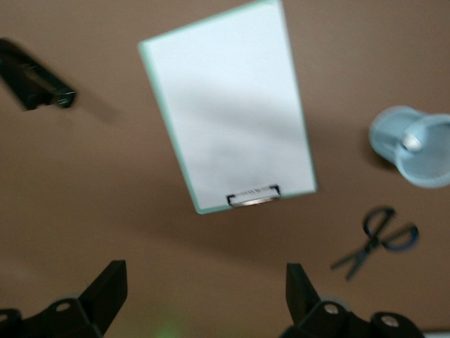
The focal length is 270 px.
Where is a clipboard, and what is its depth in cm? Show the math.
Position in the image: (221, 70)
Edge pixels: (208, 17), (248, 204)
Span in the image = √((248 − 208)² + (204 − 17)²) = 191 px
Actual span ≈ 30.9 cm
Distance from the camera = focal length × actual span ÷ span in the image = 270 × 30.9 ÷ 191 = 43.7 cm
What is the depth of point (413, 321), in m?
0.536
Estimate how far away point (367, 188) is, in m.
0.461
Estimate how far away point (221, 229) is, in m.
0.521
